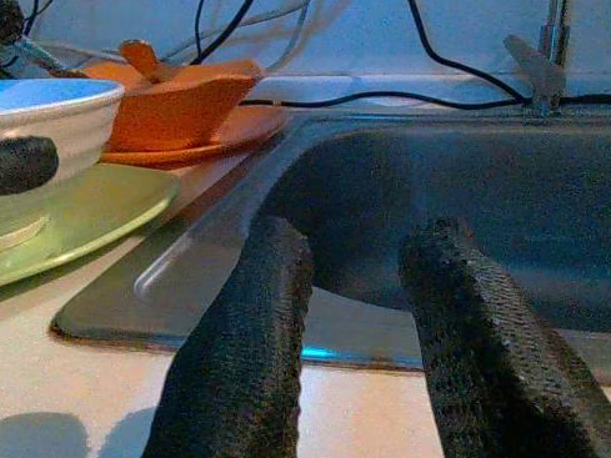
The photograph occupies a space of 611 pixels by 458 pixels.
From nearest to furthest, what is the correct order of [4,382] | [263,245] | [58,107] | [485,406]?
[485,406], [263,245], [4,382], [58,107]

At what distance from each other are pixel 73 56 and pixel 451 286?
0.636 meters

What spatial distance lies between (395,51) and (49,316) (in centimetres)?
42.9

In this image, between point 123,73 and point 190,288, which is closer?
point 190,288

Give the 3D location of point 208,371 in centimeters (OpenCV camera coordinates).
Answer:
(-1.2, 1.7, 6.3)

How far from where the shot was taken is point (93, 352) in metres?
0.161

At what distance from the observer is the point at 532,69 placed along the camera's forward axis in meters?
0.429

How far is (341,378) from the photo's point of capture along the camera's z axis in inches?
5.47

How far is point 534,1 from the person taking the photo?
454 millimetres

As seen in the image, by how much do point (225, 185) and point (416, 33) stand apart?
0.981ft

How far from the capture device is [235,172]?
335 mm

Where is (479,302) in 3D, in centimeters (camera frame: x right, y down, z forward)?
(2.5, 1.0, 7.1)

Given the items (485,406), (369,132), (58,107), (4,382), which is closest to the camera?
(485,406)

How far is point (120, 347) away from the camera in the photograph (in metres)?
0.162

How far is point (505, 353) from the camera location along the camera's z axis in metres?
0.063

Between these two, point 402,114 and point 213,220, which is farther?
point 402,114

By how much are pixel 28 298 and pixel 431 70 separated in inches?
17.05

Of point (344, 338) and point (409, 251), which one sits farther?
point (344, 338)

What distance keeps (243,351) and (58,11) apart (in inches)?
25.59

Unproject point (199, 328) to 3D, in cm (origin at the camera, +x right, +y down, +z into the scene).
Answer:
(-1.5, 1.4, 7.1)

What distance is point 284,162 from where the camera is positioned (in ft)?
1.165

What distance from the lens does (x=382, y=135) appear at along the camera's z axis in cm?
43.0

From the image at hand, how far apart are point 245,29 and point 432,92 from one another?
212mm
